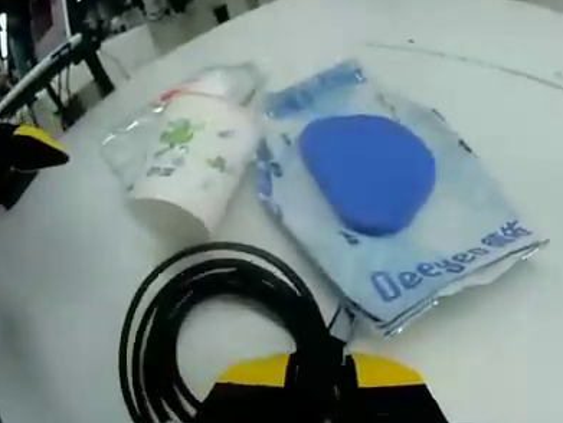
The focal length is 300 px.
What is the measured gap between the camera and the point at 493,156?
16.8 cm

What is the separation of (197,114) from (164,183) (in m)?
0.051

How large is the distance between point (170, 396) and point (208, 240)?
0.093 metres

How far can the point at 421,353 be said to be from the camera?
0.110 m

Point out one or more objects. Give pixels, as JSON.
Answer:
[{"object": "black cable coil", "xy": [212, 328]}]

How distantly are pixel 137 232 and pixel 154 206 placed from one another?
0.073 m

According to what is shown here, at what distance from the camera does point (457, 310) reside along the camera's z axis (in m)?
0.116

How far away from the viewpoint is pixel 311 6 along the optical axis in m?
0.584

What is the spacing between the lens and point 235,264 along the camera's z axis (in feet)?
0.523

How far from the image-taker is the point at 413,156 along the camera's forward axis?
0.168m

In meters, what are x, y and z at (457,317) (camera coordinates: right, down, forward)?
(0.078, 0.048, 0.114)

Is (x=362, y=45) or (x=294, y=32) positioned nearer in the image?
(x=362, y=45)

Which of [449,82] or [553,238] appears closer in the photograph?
[553,238]

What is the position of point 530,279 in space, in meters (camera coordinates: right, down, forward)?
(0.122, 0.034, 0.111)

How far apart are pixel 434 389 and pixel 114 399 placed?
0.164 metres

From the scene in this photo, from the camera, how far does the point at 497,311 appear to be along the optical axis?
0.108 m

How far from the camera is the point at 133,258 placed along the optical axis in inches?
7.66

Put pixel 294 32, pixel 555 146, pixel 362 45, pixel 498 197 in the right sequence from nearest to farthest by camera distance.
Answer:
pixel 498 197 < pixel 555 146 < pixel 362 45 < pixel 294 32
